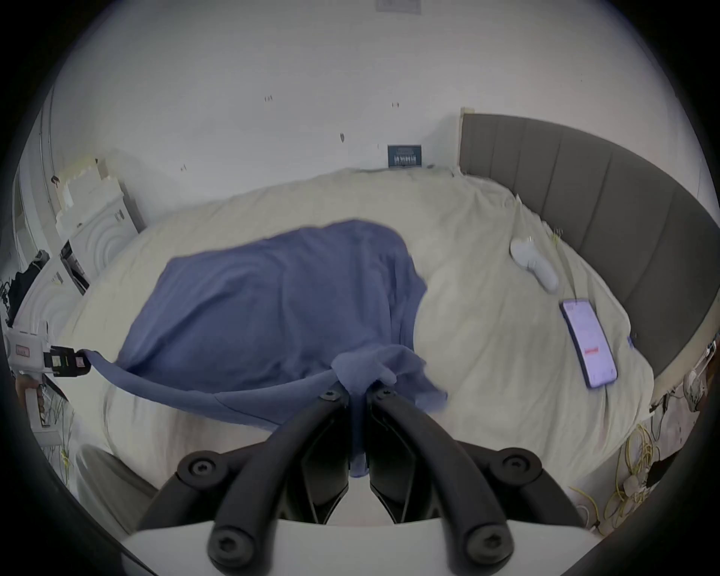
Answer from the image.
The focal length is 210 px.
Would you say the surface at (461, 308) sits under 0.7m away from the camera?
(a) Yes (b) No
a
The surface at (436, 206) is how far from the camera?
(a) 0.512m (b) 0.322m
a
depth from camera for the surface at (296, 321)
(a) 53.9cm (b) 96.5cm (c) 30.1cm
c
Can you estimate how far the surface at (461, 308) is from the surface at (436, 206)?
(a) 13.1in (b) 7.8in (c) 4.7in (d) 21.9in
a
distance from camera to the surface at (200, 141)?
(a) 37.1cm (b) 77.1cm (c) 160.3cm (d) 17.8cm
b
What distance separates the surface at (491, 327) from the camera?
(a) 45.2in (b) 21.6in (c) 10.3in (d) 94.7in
c
